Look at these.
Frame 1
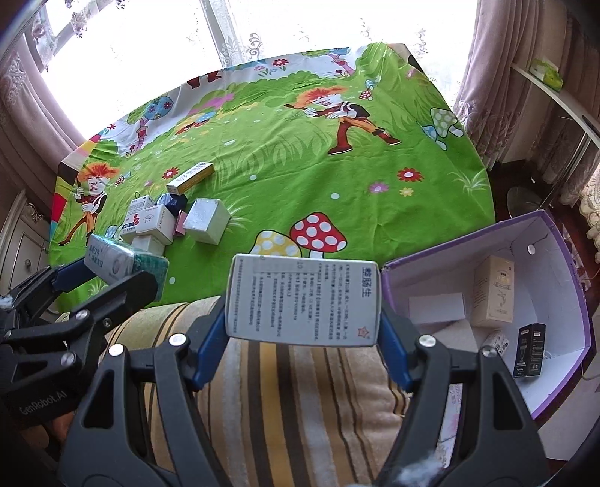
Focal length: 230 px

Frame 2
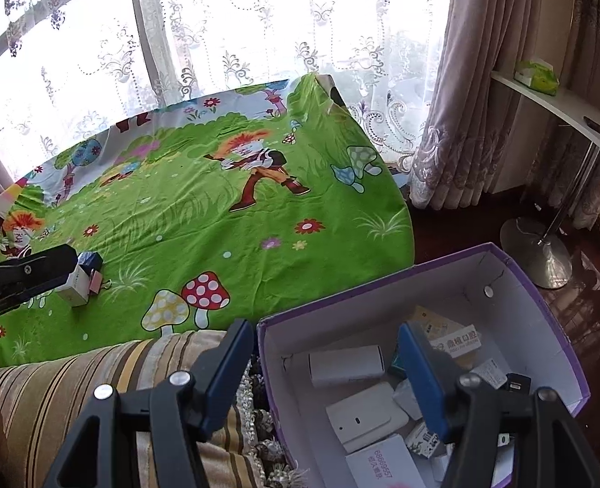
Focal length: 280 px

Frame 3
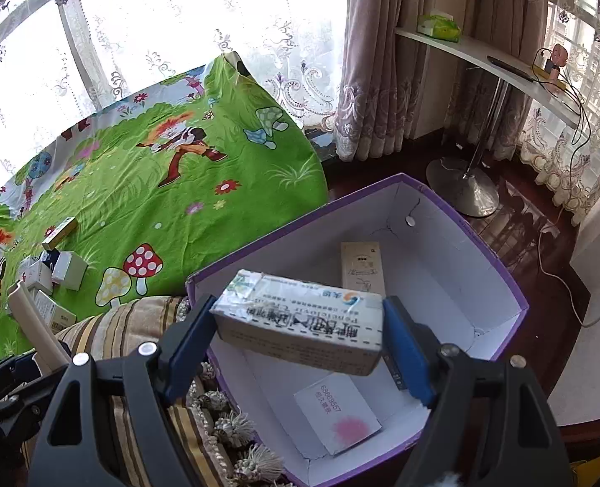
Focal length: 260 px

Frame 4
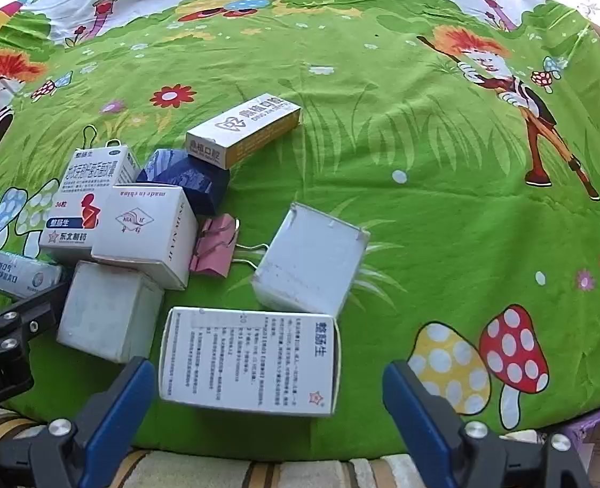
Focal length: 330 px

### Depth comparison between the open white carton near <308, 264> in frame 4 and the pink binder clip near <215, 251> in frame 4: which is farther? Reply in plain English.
Looks like the pink binder clip.

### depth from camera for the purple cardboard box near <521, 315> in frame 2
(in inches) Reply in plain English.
10.6 in.

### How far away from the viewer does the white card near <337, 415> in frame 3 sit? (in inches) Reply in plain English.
That's 9.2 in.

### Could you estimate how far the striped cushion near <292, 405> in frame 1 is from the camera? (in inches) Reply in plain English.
That's 4.0 in.

